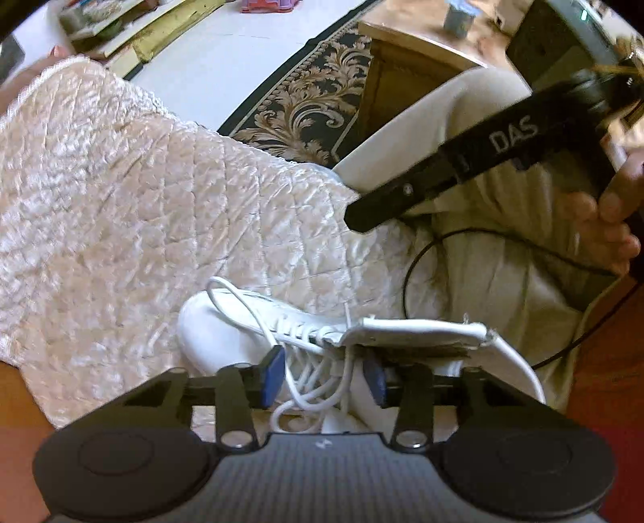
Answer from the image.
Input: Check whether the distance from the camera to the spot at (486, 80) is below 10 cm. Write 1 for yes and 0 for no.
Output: 0
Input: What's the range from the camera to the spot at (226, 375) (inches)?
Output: 3.5 in.
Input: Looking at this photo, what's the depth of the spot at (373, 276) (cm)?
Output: Estimated at 32.2 cm.
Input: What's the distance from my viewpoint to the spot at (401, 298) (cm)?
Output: Around 31.9 cm.
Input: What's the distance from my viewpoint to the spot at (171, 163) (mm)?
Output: It's about 352 mm away.
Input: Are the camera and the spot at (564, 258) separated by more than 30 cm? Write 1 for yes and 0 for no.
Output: 0
